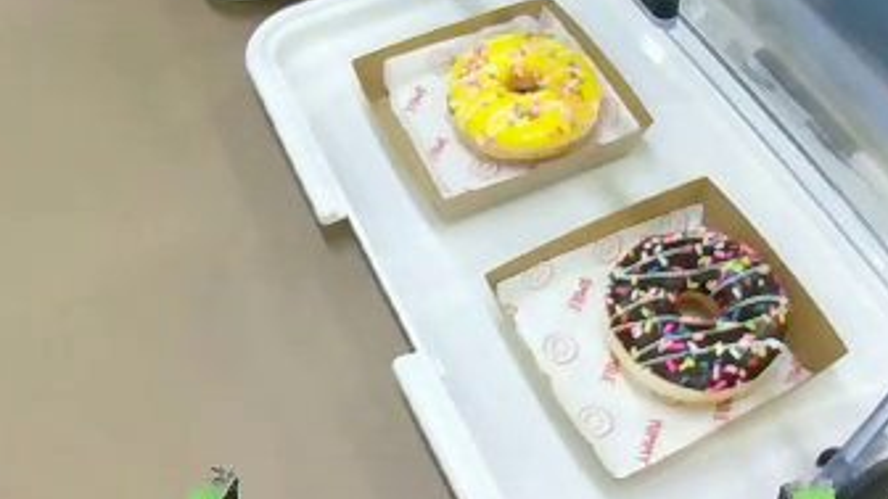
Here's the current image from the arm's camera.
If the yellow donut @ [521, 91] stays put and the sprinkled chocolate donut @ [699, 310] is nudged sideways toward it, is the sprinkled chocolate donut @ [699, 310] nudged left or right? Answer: Left.
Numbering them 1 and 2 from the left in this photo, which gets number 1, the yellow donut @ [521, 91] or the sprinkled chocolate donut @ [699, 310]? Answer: The yellow donut.
